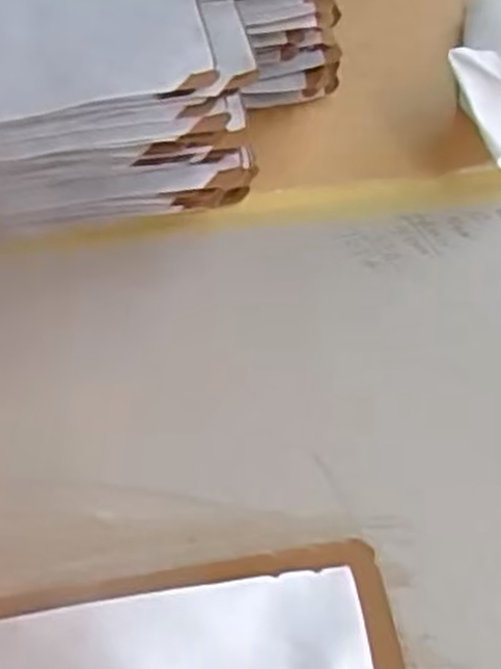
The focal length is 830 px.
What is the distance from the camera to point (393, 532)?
0.891 ft

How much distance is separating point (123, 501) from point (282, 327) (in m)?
0.082

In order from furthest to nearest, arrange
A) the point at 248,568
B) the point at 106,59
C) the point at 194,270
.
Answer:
the point at 194,270
the point at 106,59
the point at 248,568

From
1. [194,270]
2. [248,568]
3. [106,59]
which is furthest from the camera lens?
[194,270]

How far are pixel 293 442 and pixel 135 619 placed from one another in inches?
2.86

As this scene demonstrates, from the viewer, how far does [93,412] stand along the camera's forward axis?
11.61 inches

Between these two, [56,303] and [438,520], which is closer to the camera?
[438,520]

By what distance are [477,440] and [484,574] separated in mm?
43

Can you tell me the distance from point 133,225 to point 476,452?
155 mm

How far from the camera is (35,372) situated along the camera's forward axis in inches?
11.90

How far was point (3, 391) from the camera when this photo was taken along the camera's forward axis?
29.9 centimetres

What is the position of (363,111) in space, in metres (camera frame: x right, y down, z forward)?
(0.053, -0.104, 0.377)

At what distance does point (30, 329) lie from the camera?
31.0 cm

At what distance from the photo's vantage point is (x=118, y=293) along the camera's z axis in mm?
317

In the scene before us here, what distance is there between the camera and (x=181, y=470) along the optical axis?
0.284m

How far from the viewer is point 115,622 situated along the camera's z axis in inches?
9.95

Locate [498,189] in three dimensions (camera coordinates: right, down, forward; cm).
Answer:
(10.5, -6.1, 34.0)

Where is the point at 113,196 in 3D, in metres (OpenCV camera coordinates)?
(-0.052, -0.052, 0.314)

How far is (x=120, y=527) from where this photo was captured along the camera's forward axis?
27.4 centimetres

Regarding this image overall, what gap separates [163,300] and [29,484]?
7.8 centimetres

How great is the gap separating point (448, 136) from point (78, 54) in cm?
16.7

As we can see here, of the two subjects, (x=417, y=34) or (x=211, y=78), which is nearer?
(x=211, y=78)

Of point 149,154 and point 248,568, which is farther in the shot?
point 149,154
